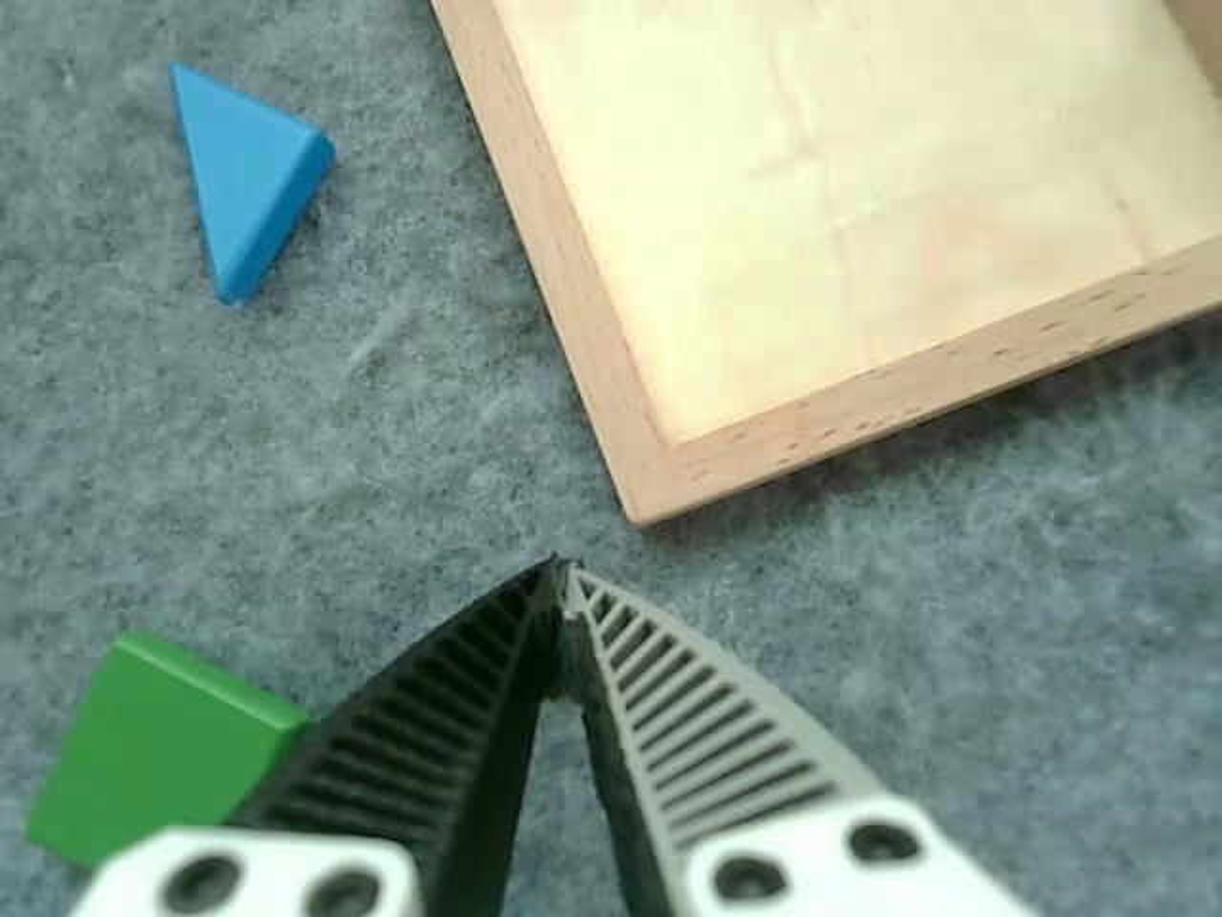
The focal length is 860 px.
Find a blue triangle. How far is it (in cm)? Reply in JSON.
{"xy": [241, 170], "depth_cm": 15.0}
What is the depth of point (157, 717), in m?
0.133
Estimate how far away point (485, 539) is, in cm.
14.2
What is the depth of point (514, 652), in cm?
10.7
